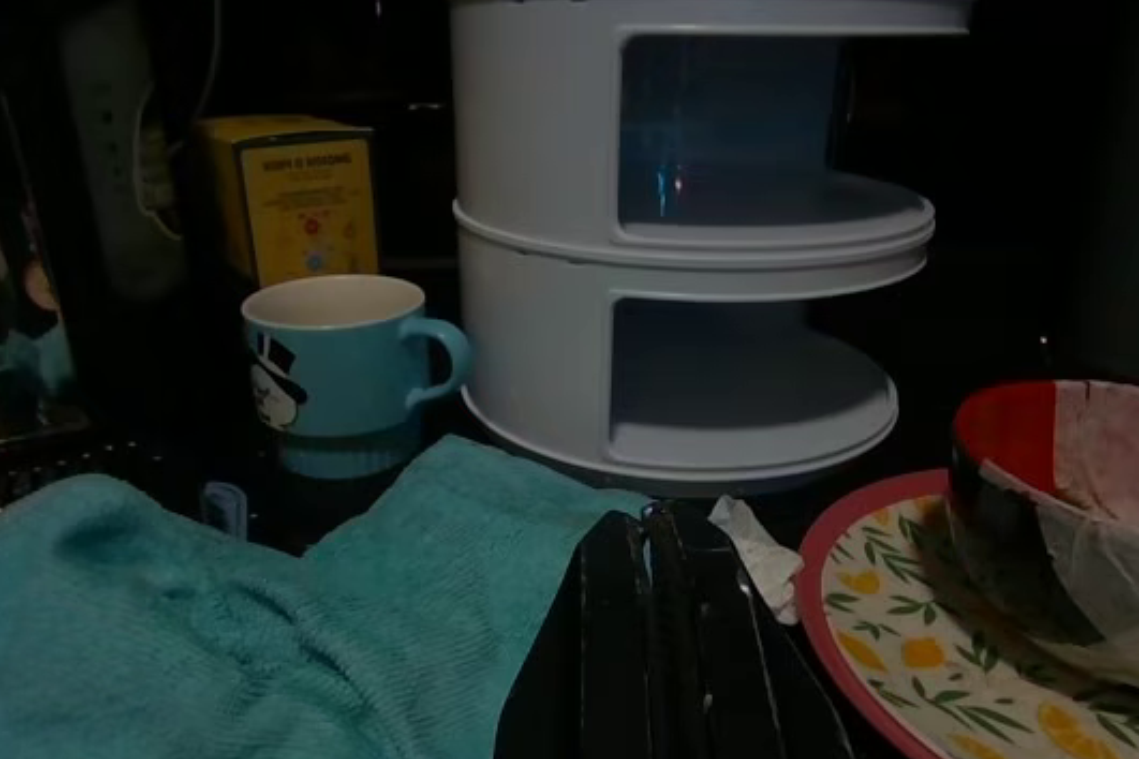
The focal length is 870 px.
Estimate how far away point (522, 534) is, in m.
0.30
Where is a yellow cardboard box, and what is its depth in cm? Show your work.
Location: (292, 174)
Edges: (220, 203), (372, 193)
Apparent size = √((372 - 220)² + (203 - 193)²) = 152 px
Actual size ≈ 7.3 cm
Depth = focal length × actual size / apparent size = 870 × 7.3 / 152 = 41.8 cm
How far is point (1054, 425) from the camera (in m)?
0.32
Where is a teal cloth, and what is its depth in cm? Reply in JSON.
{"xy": [151, 723], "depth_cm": 22.5}
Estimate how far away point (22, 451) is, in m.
0.34
